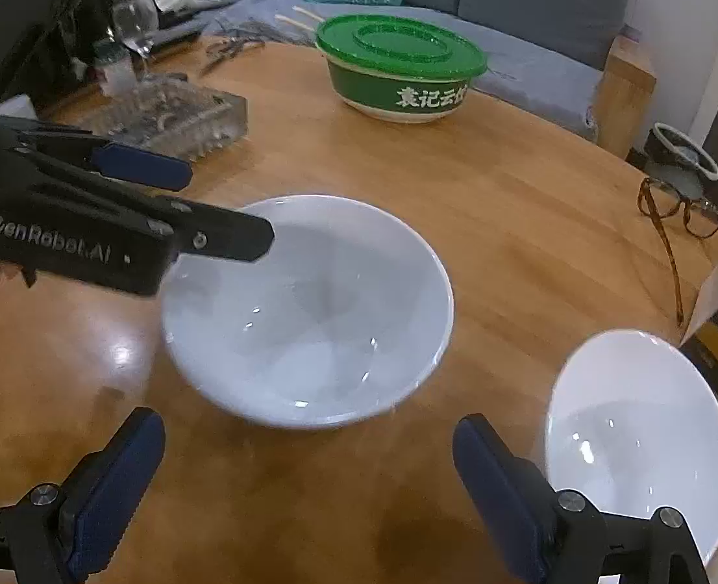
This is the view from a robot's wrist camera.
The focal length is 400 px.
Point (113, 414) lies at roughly 6.8in from the camera.
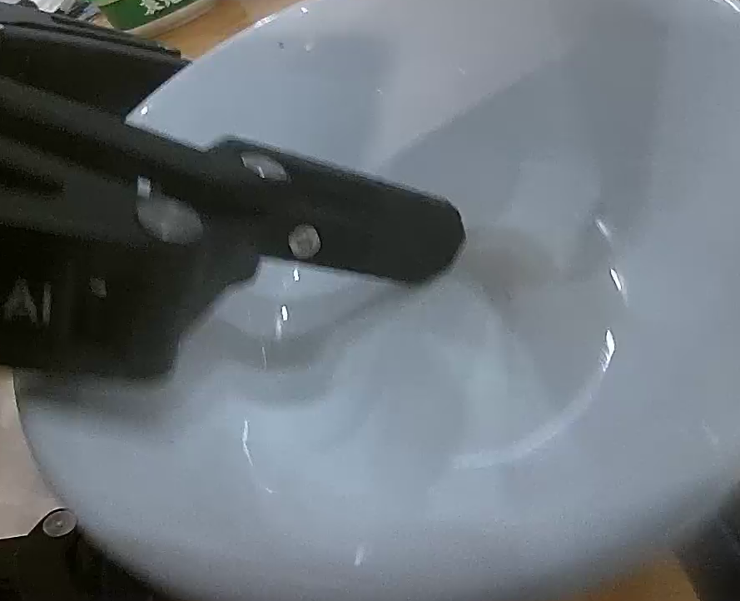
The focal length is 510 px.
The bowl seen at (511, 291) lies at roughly 4.0in from the camera.
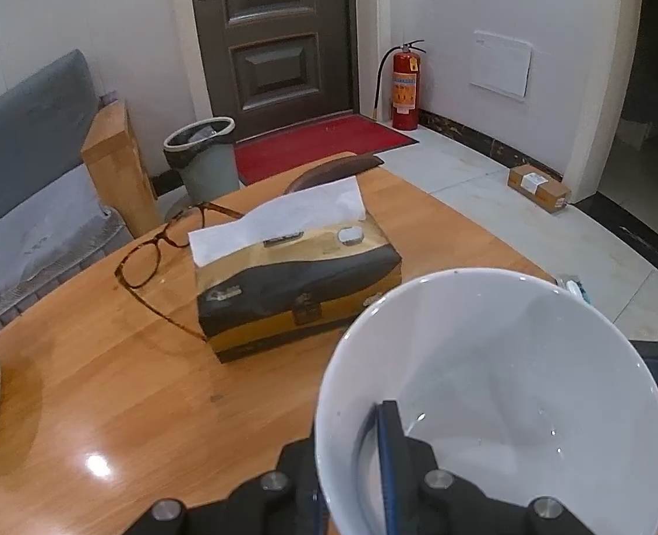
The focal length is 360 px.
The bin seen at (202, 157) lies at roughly 45.9in from the camera.
